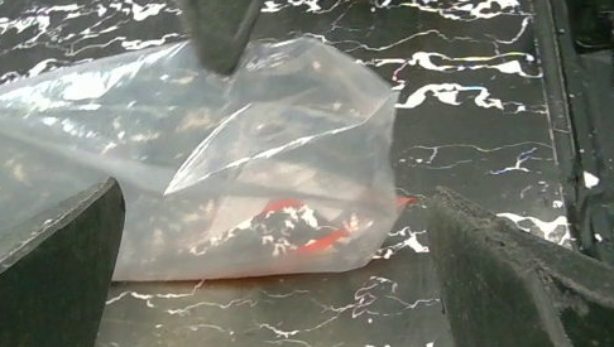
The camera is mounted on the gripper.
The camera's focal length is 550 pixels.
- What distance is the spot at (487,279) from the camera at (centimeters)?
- Somewhere near 10.8 centimeters.
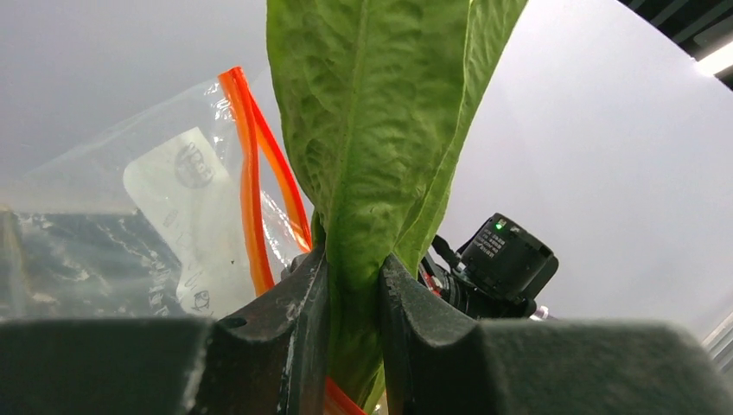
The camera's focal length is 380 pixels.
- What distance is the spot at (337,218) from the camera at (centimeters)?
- Somewhere near 10.9 centimeters.
